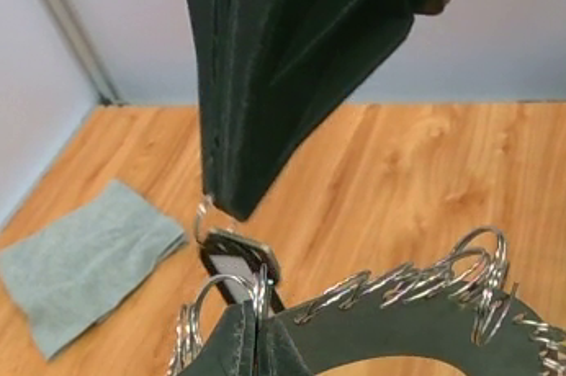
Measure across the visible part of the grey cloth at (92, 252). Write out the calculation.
Physical size ≈ 19.0 cm
Edges: (22, 308), (152, 207)
Size in pixels = √((152 − 22)² + (308 − 207)²) = 165 px
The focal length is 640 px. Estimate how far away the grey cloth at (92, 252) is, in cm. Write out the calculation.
Depth = focal length × physical size ÷ size in pixels = 640 × 19.0 ÷ 165 = 73.7 cm
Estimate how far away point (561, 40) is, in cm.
72.3
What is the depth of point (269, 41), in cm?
15.7
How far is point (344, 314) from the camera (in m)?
0.154
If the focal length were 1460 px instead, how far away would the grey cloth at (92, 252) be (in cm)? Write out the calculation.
Depth = focal length × physical size ÷ size in pixels = 1460 × 19.0 ÷ 165 = 168.1 cm
